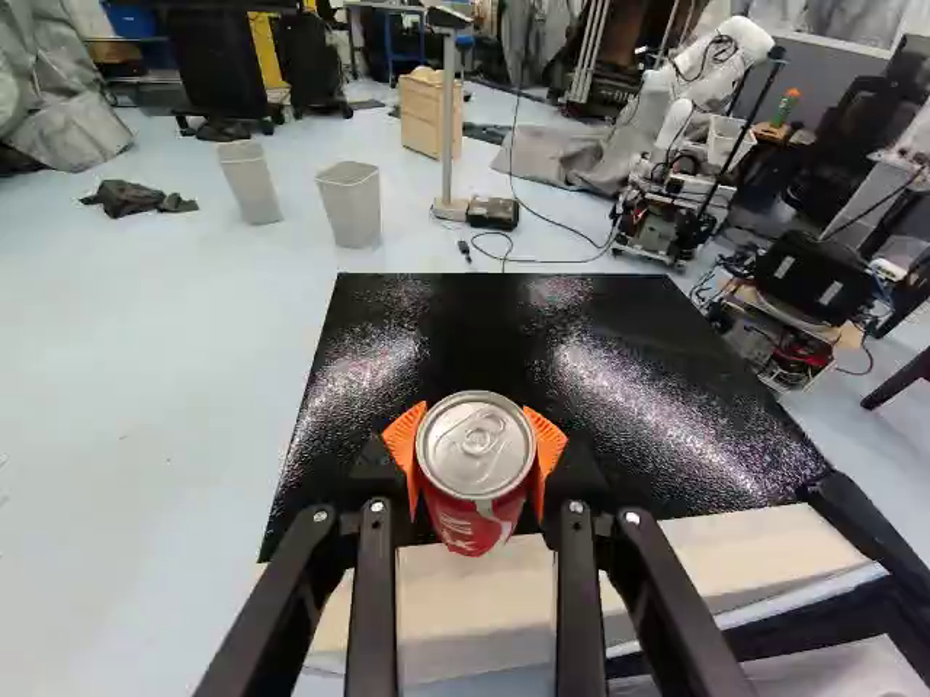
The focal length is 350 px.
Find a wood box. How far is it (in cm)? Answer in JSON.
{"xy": [422, 87], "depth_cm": 282.7}
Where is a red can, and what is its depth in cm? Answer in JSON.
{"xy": [475, 439], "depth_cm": 16.7}
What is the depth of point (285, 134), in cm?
346.8
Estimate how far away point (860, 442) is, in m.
1.35
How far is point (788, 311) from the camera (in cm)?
123.5
